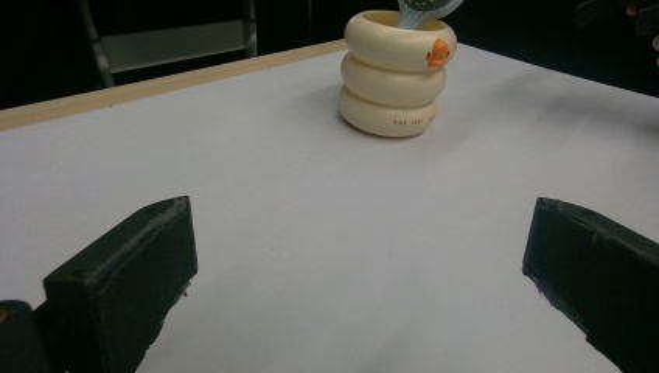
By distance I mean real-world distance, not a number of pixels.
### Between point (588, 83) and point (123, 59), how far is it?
166 cm

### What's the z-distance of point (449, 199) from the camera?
27 cm

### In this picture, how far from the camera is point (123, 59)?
147 cm

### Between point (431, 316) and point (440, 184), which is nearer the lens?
Point (431, 316)

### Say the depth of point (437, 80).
30 cm

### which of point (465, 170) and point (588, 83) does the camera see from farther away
Point (588, 83)

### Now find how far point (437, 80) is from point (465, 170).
8 cm

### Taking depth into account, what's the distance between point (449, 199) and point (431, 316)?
11 cm

